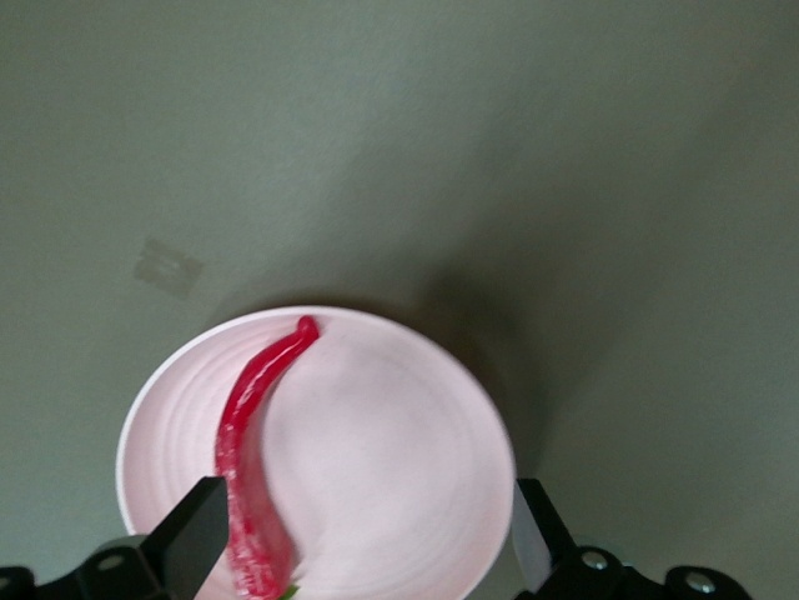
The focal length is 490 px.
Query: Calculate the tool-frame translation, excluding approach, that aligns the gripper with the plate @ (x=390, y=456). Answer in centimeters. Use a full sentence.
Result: The sideways and vertical offset from the gripper's axis to the plate @ (x=390, y=456) is 0.3 cm to the right and 2.8 cm down.
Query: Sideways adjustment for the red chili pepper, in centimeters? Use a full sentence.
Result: The off-center distance of the red chili pepper from the gripper centerline is 6.4 cm to the left.
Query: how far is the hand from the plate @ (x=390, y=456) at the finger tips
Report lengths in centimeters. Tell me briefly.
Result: Straight-line range from the fingertips to the plate: 9.8 cm.
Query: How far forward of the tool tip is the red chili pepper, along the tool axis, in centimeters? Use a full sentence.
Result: Along the tool axis, the red chili pepper sits beyond the tool tip by 7.5 cm.
